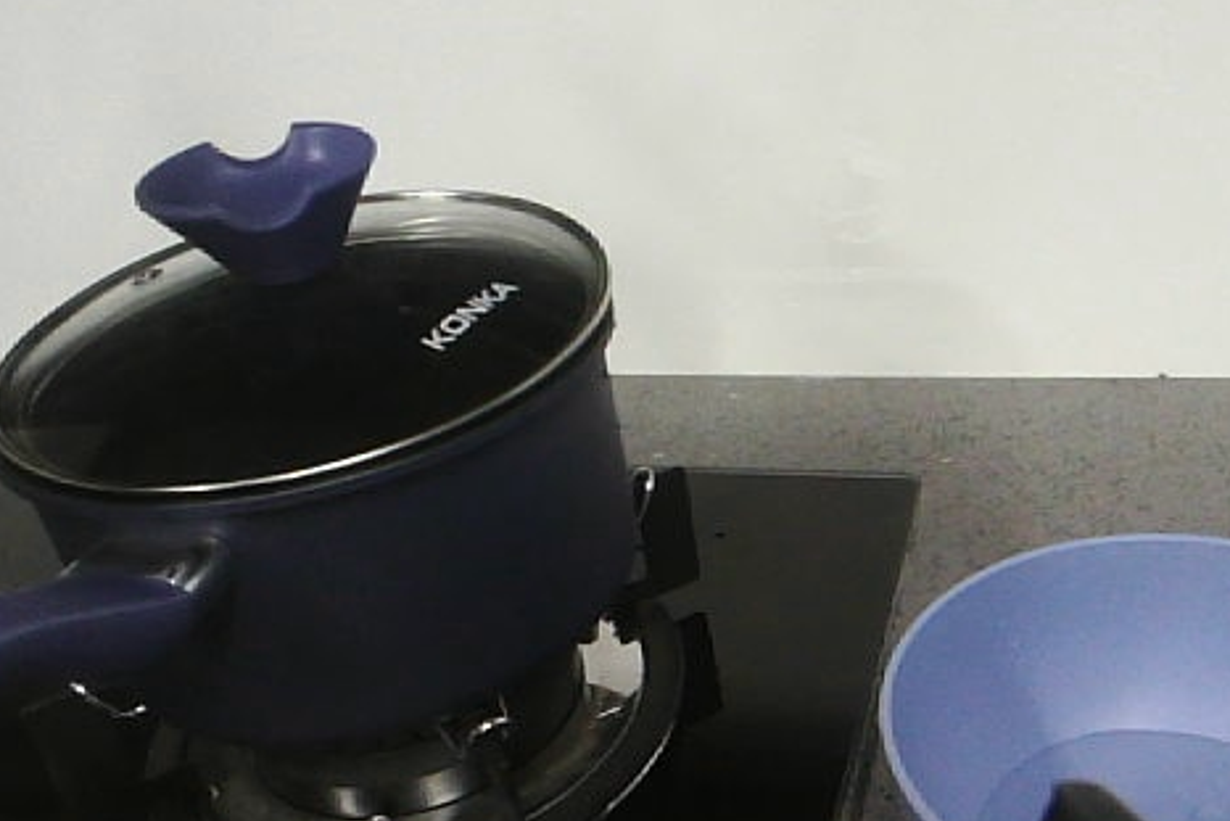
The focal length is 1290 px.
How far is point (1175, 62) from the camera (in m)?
0.541
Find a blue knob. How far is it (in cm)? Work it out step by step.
Position in the image: (265, 191)
Opposite edges: (253, 159), (279, 283)
Apparent size = sqrt((279 - 253)**2 + (283 - 159)**2) = 127 px
Real size ~ 3.6 cm
Depth = focal length * real size / apparent size = 1290 * 3.6 / 127 = 36.6 cm
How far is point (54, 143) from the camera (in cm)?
66.8
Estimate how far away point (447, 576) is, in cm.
33.1
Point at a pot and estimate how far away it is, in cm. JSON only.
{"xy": [360, 590], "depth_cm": 32.3}
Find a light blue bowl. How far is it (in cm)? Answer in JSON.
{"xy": [1202, 722], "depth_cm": 38.5}
